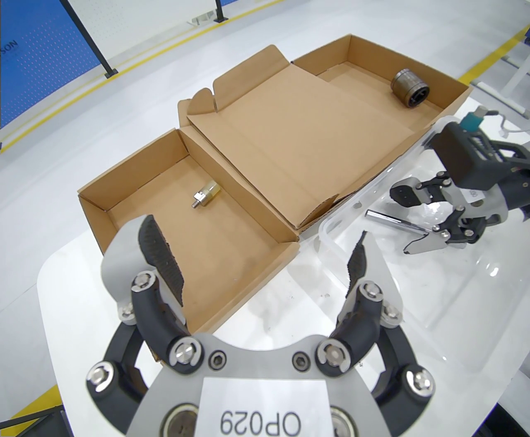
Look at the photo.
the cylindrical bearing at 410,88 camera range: 0.398 m
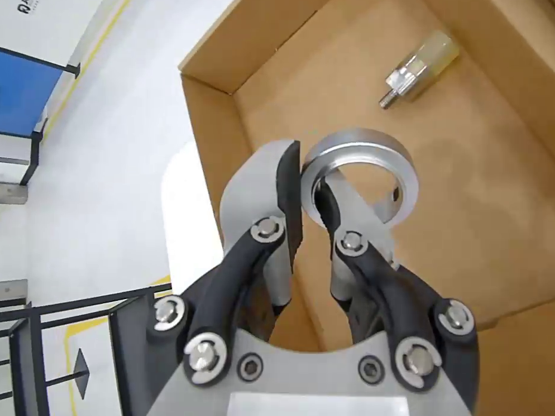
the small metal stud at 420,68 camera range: 0.185 m
